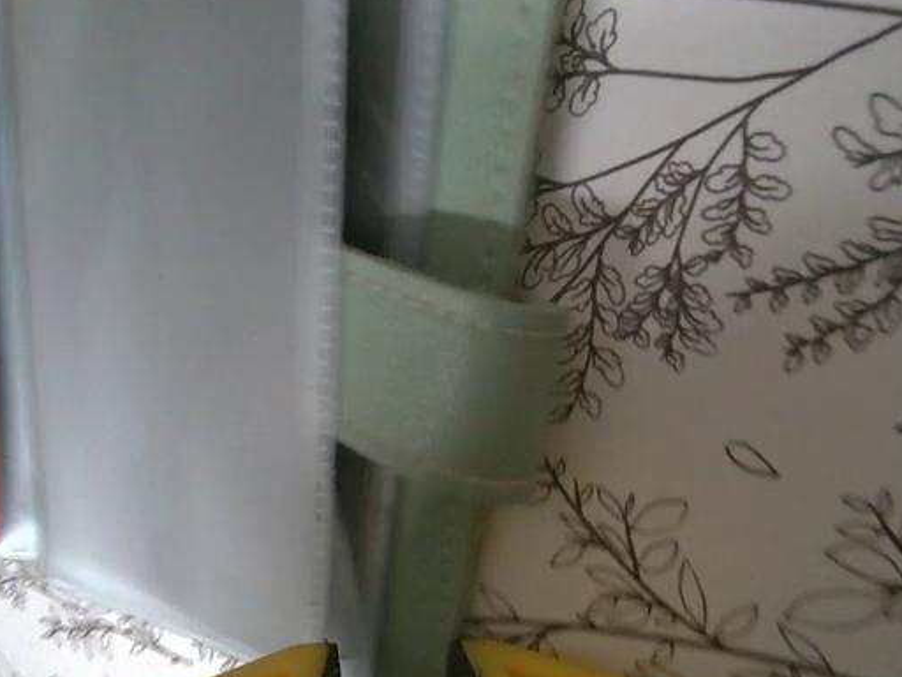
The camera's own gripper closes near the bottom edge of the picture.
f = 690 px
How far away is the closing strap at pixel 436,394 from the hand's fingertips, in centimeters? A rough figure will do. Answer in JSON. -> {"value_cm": 4}
